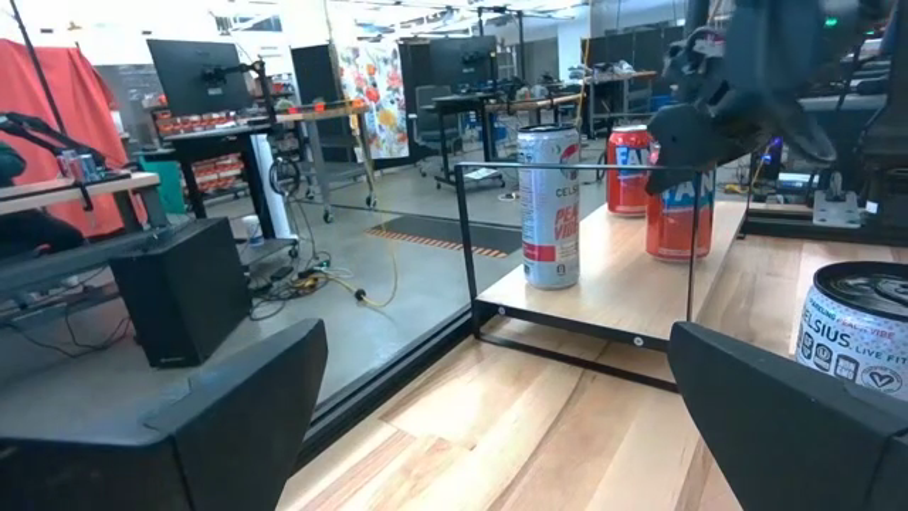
(1) What is the fingertip distance to the red can at (670, 206)? A rough figure will do. Spell it out.
Solution: Forty-three centimetres.
